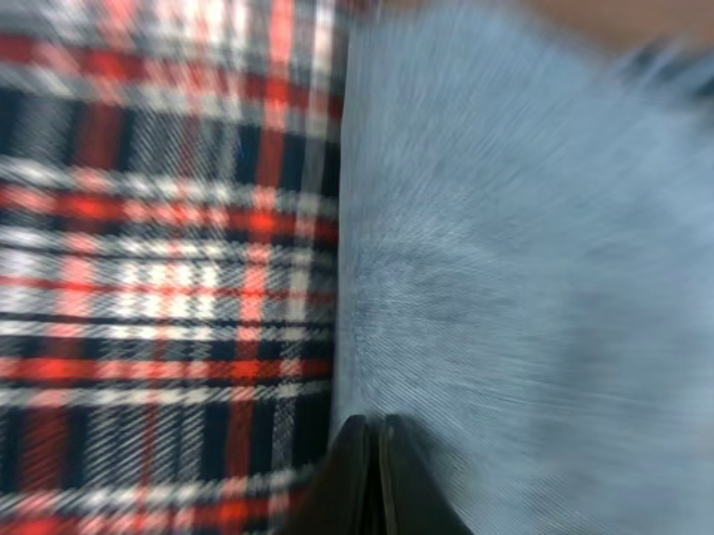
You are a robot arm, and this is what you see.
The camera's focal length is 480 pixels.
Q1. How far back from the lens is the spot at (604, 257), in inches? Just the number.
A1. 6.6

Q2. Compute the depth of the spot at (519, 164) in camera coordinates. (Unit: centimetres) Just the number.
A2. 15.7

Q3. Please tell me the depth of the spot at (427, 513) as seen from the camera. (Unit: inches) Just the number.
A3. 2.3

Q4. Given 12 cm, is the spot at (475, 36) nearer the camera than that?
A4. No.

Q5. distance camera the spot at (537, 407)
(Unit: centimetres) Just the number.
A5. 15.6

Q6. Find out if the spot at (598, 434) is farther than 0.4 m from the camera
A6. No.

